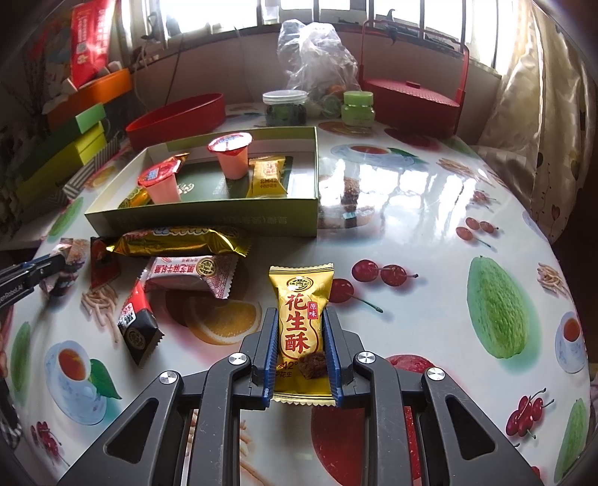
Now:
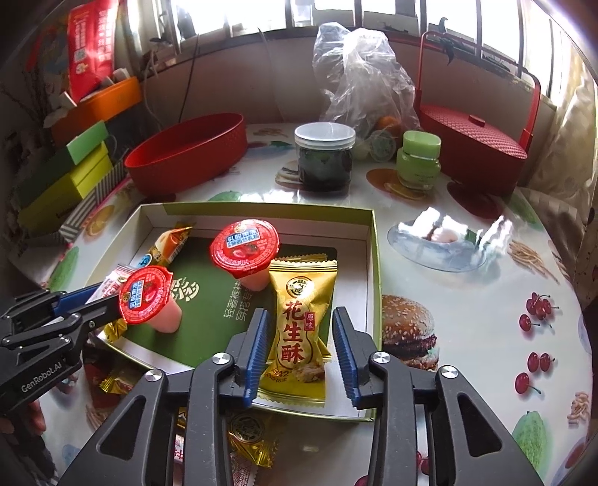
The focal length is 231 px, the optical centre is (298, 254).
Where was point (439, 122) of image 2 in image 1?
[377, 86]
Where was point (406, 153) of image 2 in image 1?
[346, 105]
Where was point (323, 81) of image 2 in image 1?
[285, 64]
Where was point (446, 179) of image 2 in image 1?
[384, 126]
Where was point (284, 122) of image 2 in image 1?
[255, 101]
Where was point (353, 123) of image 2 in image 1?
[307, 91]
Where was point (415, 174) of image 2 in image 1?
[354, 118]
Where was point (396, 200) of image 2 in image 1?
[339, 134]
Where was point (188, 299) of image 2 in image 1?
[184, 193]
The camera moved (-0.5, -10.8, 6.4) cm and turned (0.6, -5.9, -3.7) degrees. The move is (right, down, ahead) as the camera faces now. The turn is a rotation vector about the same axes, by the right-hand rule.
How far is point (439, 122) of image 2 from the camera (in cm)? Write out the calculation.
Match in image 1: (377, 86)
Lens distortion: too large to triangulate
Estimated depth ≈ 24.2 cm
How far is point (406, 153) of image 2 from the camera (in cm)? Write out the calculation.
Match in image 1: (346, 105)
Lens distortion: too large to triangulate
Estimated depth ≈ 23.2 cm
